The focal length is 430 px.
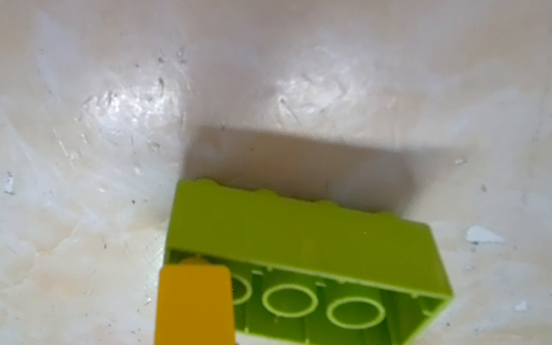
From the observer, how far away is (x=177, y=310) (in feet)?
0.274

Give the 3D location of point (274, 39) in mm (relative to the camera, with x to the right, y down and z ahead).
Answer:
(-1, -26, 91)

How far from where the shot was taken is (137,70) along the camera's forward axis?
0.093 metres

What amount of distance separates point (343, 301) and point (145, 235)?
59 mm

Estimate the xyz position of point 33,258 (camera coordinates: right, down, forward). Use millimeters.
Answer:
(-82, 27, 133)

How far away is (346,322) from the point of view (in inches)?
4.48

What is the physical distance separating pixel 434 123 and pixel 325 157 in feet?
0.082

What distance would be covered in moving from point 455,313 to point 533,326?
25 millimetres

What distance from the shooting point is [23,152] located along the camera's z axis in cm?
10.5

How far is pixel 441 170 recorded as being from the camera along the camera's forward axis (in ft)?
0.383

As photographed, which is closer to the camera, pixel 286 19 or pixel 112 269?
pixel 286 19

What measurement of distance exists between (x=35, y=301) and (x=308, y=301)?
10.5cm

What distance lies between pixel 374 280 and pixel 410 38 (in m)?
0.049

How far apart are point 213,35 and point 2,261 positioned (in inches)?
4.24

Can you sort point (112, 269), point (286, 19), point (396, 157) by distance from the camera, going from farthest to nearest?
point (112, 269) → point (396, 157) → point (286, 19)

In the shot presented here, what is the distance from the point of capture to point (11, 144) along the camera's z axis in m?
0.103

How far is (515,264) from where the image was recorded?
0.140 metres

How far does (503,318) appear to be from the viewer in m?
0.158

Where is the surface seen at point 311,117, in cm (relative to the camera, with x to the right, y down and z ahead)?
(0.7, -1.2, 10.4)

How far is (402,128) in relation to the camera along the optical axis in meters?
0.108

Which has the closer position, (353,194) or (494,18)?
(494,18)

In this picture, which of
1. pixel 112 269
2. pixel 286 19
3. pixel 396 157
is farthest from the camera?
pixel 112 269

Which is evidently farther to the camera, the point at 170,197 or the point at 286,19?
the point at 170,197
